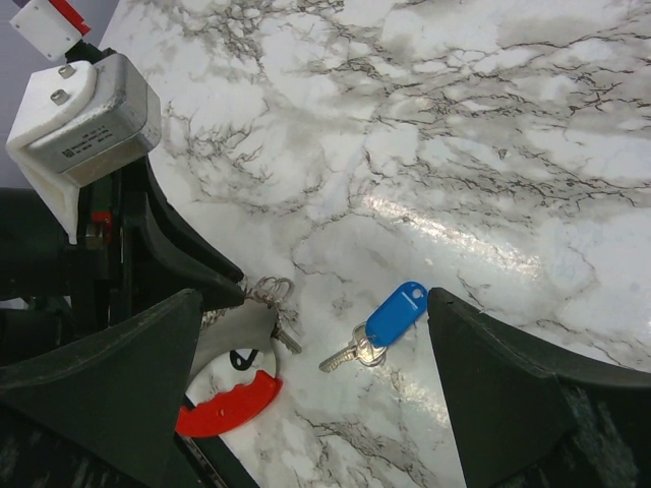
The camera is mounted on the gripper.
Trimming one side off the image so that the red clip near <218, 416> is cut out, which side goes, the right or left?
left

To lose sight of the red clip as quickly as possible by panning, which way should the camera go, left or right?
right

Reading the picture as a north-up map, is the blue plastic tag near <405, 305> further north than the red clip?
yes

